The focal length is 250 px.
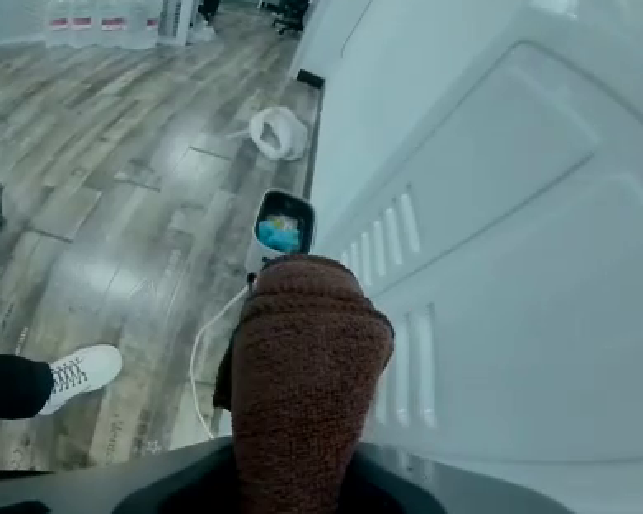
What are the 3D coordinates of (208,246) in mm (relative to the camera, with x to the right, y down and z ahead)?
(-377, -47, 793)

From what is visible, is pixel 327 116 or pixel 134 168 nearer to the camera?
pixel 134 168

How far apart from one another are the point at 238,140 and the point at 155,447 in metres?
1.283

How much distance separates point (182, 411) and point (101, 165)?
97.4 cm

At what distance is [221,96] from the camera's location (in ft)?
4.372

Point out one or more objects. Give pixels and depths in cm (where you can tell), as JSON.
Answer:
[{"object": "brown cloth", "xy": [305, 415], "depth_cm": 6.4}, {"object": "dispenser", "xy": [574, 221]}]

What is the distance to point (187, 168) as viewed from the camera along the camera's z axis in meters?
0.932

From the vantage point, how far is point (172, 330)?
601mm

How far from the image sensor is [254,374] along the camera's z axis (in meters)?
0.071

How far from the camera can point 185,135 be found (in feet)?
3.388

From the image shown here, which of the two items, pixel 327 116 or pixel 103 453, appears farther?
pixel 327 116

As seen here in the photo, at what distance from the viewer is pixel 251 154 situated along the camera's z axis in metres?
1.138

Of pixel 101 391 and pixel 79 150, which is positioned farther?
pixel 79 150

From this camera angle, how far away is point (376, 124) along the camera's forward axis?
605 millimetres

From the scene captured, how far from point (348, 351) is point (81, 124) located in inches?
58.55

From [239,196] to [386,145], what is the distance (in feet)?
2.101

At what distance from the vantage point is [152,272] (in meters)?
0.659

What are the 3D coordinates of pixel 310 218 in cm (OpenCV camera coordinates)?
(-3.3, -12.7, 82.5)
